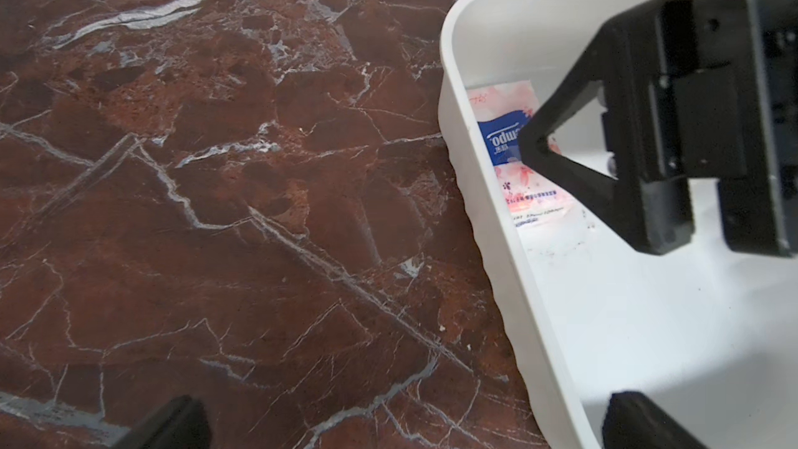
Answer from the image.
- Moving forward 20 cm along where it's aimed, does the hand stay short of the white shallow plastic tub at column 783, row 355? Return a boolean.
- False
- How should I move, left or right, to get my gripper in line with the white shallow plastic tub at column 783, row 355? Tell me briefly.
- Right!
